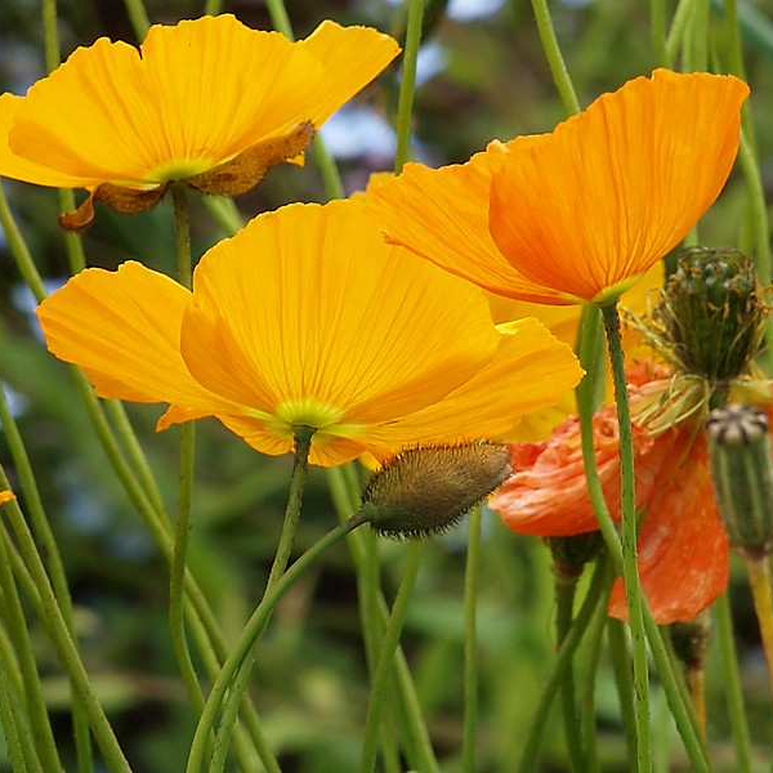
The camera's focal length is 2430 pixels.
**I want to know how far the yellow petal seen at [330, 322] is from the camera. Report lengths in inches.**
12.0 inches

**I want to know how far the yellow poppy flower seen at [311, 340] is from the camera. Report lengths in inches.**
12.1 inches

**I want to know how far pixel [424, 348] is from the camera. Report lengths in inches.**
11.8 inches

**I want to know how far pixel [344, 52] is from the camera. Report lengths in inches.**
13.0 inches

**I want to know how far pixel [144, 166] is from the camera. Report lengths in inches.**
13.1 inches

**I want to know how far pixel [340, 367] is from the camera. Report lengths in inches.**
12.1 inches

